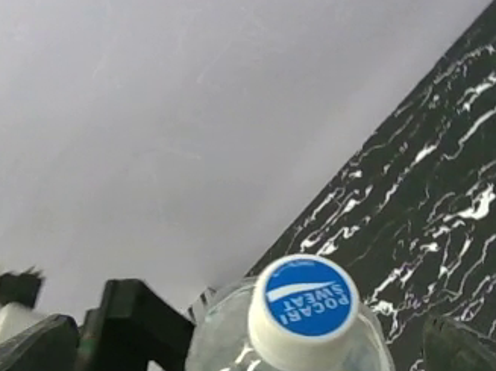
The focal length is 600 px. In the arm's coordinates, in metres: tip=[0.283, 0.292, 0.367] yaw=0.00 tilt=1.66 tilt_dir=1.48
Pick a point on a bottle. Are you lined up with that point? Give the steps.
Bottle: at (288, 362)
Going straight down, the gripper lands at: (287, 355)
Error right in the image ≈ -0.005 m
Error up in the image ≈ 0.003 m
Image right, in the arm's axes = (cos(yaw), sin(yaw)) = (cos(0.00), sin(0.00)) = (1.000, 0.000)
Image up, in the arm's axes = (-sin(yaw), cos(yaw)) = (0.000, 1.000)
Move = error right * image right + error up * image up = -0.005 * (1.000, 0.000) + 0.003 * (0.000, 1.000) = (-0.005, 0.003) m
Target = tip + move = (0.283, 0.292) + (-0.005, 0.003) = (0.278, 0.295) m
Distance to move = sqrt((-0.005)^2 + 0.003^2) = 0.006 m
Lined up (within 0.02 m)? 0.006 < 0.02, so yes
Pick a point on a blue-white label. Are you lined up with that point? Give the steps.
Blue-white label: at (308, 294)
Going straight down, the gripper lands at: (287, 355)
Error right in the image ≈ 0.009 m
Error up in the image ≈ 0.015 m
Image right, in the arm's axes = (cos(yaw), sin(yaw)) = (cos(0.00), sin(0.00)) = (1.000, 0.000)
Image up, in the arm's axes = (-sin(yaw), cos(yaw)) = (0.000, 1.000)
Move = error right * image right + error up * image up = 0.009 * (1.000, 0.000) + 0.015 * (0.000, 1.000) = (0.009, 0.015) m
Target = tip + move = (0.283, 0.292) + (0.009, 0.015) = (0.292, 0.307) m
Distance to move = sqrt(0.009^2 + 0.015^2) = 0.017 m
Lined up (within 0.02 m)? 0.017 < 0.02, so yes
